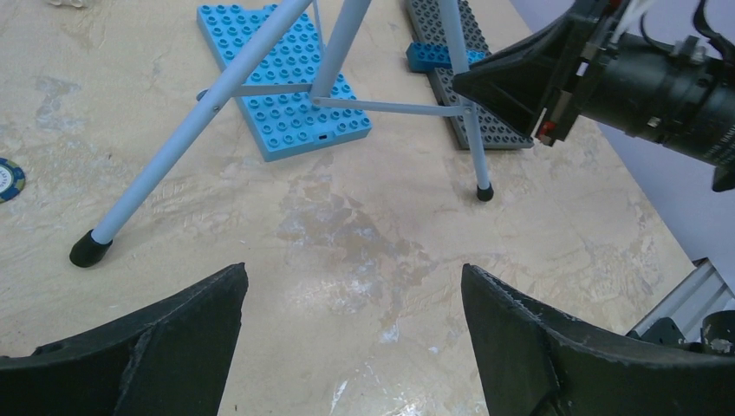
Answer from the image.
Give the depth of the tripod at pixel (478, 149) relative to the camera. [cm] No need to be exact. 39 cm.
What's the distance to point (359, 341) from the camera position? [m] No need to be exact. I'd estimate 0.33 m.
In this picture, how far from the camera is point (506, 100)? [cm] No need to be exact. Roughly 29 cm.
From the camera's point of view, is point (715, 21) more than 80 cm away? no
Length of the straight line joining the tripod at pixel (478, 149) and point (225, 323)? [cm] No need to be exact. Roughly 33 cm.
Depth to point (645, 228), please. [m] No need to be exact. It's 0.59 m away.
